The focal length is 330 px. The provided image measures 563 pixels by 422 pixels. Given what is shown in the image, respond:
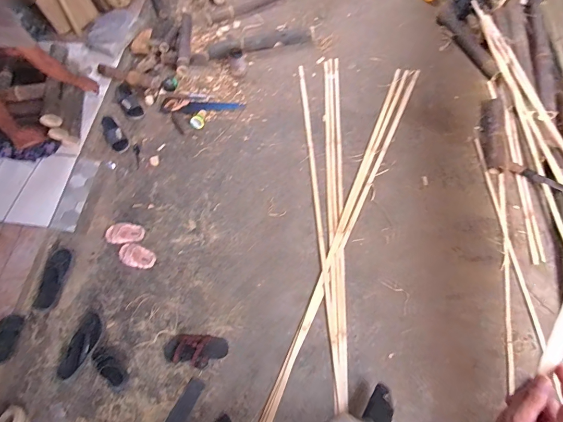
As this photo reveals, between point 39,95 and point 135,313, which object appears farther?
point 39,95

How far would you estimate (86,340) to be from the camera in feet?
4.707

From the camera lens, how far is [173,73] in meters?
2.084

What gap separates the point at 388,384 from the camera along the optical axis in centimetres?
135.8

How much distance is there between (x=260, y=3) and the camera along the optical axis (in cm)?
232.6

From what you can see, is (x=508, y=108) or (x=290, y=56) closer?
(x=508, y=108)

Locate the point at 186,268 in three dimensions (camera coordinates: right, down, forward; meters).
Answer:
(-0.451, 0.275, 1.586)

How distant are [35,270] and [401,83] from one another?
7.158ft

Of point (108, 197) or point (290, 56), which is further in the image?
point (290, 56)

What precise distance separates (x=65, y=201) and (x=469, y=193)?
2.044 meters

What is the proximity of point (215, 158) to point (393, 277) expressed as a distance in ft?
3.646

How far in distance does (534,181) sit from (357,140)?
896mm

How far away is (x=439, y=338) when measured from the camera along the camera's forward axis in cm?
139.8

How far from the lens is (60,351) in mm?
1464

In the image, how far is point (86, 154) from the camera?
1820 mm

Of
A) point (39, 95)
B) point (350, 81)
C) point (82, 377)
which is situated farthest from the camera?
point (350, 81)

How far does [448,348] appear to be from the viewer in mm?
1375

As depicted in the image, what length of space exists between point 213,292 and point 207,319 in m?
0.124

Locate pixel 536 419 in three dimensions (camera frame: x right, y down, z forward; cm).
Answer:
(29.3, 24.0, 38.2)

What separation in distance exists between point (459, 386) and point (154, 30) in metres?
2.726

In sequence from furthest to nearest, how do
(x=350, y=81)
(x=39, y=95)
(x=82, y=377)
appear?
(x=350, y=81), (x=39, y=95), (x=82, y=377)

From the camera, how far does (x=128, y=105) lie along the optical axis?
77.41 inches

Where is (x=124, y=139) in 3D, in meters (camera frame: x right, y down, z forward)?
(-0.888, -0.404, 1.886)
